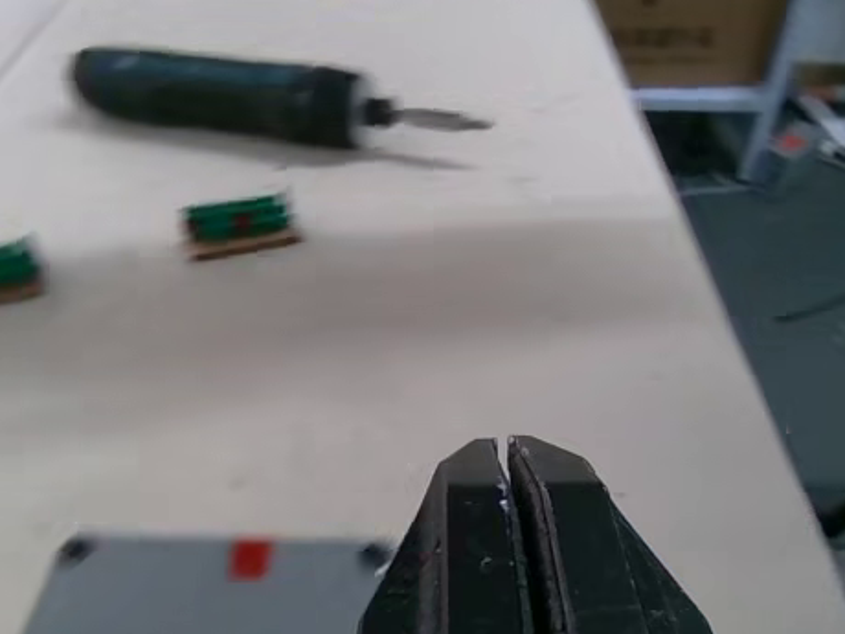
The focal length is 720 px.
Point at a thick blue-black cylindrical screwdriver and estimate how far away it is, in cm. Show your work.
Pixel: (289, 101)
Edge pixels: (73, 74), (488, 127)
Apparent span = sqrt((488 - 73)^2 + (127 - 74)^2) = 418 px
True span: about 22.4 cm
Distance = focal length * true span / apparent span = 720 * 22.4 / 418 = 38.6 cm
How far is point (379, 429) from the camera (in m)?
0.25
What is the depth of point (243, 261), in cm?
31.5
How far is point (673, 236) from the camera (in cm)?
33.7
